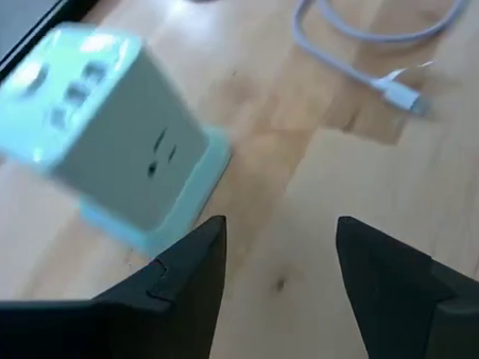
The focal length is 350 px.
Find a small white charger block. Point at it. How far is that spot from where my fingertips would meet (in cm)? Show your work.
Where the fingertips would meet: at (283, 230), depth ≈ 11.0 cm
Small white charger block: at (85, 115), depth ≈ 12.7 cm
Ahead = object depth − fingertip depth = 12.7 − 11.0 = 1.7 cm
Right of the fingertips ≈ -7.2 cm
Down from the fingertips ≈ -4.0 cm
Distance = √(ahead² + right² + down²) = √(1.7² + (-7.2)² + (-4.0)²) = 8.4 cm
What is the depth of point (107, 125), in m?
0.14
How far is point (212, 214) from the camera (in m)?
0.19
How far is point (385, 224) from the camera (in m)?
0.16
